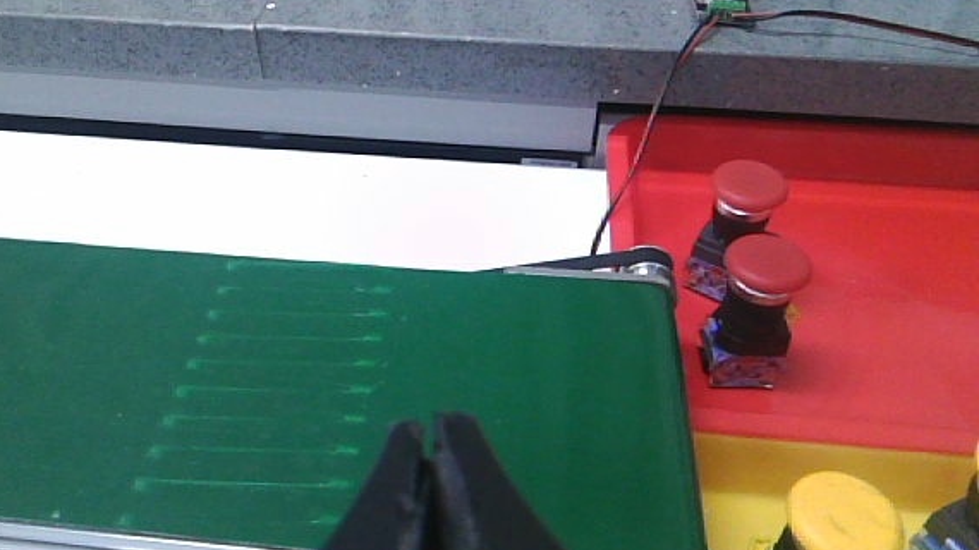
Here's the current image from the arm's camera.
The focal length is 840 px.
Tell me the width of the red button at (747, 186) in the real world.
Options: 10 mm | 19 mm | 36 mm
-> 36 mm
